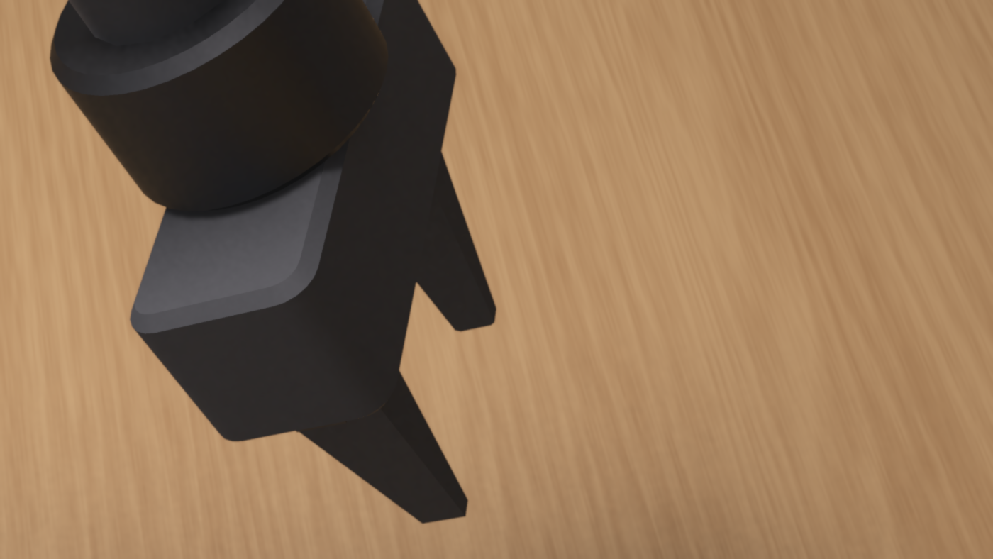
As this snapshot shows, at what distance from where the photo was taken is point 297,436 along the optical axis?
75.2 cm

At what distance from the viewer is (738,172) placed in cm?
81.6

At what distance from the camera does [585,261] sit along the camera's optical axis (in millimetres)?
793

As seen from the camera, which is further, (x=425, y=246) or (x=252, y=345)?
(x=425, y=246)

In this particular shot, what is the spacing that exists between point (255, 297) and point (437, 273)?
127 mm

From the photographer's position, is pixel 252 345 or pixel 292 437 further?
pixel 292 437

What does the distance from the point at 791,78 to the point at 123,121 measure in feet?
1.694

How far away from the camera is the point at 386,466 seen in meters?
0.438

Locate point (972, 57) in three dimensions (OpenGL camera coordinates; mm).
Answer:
(224, 105, -847)

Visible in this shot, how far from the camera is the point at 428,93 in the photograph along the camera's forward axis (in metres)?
0.449

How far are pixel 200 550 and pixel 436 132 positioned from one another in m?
0.330

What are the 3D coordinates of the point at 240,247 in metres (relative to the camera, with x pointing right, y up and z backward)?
(-0.055, 0.007, -0.385)

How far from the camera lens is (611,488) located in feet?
2.413

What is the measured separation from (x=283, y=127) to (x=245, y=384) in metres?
0.057

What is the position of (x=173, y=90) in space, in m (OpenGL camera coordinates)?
(-0.066, 0.039, -0.369)

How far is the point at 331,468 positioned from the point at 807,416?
0.200m

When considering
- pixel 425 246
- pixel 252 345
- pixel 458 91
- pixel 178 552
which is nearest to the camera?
pixel 252 345

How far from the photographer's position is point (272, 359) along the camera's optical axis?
0.384m

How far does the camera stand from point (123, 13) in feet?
1.219

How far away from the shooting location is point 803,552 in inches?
28.28

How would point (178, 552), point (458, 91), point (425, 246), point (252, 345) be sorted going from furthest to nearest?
point (458, 91)
point (178, 552)
point (425, 246)
point (252, 345)

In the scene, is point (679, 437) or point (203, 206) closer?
point (203, 206)

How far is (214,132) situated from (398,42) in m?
0.075
